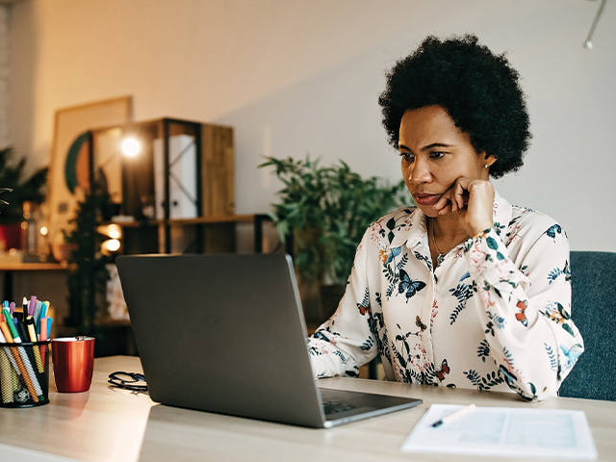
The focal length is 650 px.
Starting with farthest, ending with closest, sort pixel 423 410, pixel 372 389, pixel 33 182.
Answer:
pixel 33 182 > pixel 372 389 > pixel 423 410

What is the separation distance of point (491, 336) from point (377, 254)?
0.47 meters

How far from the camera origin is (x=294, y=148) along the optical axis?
9.82ft

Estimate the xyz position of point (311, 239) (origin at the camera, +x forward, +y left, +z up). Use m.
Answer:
(2.63, -0.01, -0.03)

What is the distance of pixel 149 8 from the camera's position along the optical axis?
3569 millimetres

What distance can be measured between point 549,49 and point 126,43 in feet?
7.77

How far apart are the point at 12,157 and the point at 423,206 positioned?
3605 mm

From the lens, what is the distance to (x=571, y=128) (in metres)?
2.22

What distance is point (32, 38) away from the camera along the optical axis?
4259mm

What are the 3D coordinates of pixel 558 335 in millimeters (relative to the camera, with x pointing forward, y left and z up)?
(1093, -422, -176)

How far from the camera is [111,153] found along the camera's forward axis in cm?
372

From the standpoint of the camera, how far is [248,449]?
30.5 inches

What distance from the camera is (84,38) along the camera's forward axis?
392 cm

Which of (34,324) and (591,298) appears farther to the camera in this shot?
(591,298)

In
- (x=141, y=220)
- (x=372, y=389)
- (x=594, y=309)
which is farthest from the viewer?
(x=141, y=220)

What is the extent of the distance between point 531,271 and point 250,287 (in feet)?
2.09

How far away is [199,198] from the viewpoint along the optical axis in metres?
3.09

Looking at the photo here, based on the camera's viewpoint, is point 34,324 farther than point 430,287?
No

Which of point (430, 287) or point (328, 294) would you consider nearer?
point (430, 287)

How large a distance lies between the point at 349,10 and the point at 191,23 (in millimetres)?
989

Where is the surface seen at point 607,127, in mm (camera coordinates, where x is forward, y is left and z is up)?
(2137, -989, 341)

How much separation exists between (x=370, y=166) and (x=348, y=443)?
201cm

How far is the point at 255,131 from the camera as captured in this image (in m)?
3.14
